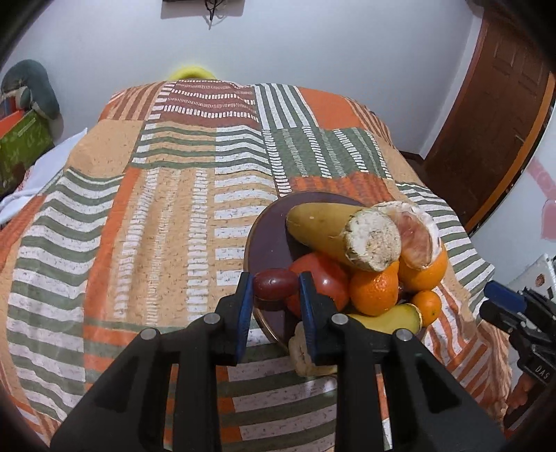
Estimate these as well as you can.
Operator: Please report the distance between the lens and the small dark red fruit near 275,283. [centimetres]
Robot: 12.0 cm
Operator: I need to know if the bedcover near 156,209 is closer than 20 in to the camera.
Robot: Yes
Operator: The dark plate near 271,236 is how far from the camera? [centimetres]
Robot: 18.2 cm
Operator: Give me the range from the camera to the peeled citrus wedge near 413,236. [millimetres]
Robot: 154 mm
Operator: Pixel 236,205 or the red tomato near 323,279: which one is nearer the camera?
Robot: The red tomato near 323,279
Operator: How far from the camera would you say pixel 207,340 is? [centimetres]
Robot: 6.6 cm
